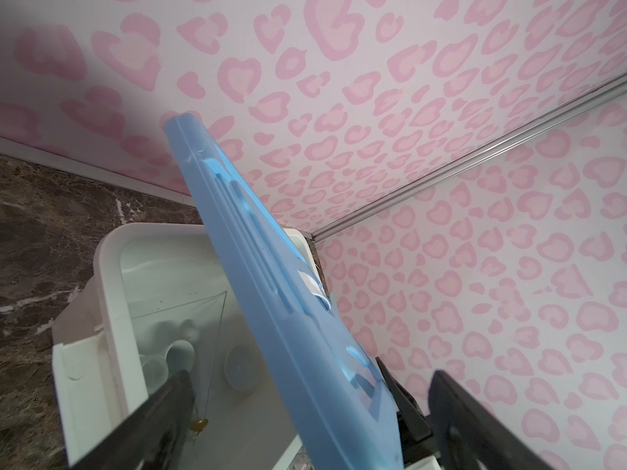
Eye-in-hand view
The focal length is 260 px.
- Quick one: the surface at [121, 291] nearer the lens than the surface at [605, 394]? Answer yes or no.
- yes
- between the surface at [269, 185] and the surface at [514, 359] which is further from camera
Tell me briefly.
- It would be the surface at [514, 359].
- How far is the surface at [466, 434] located from the surface at [514, 359]? Tell me briefly.
- Close to 838mm.
- Need depth of the surface at [460, 191] from the camera. Tell me briefly.
- 800mm from the camera.
- What distance is the surface at [571, 286] from the camera at? Tell me briefly.
- It's 672mm away.
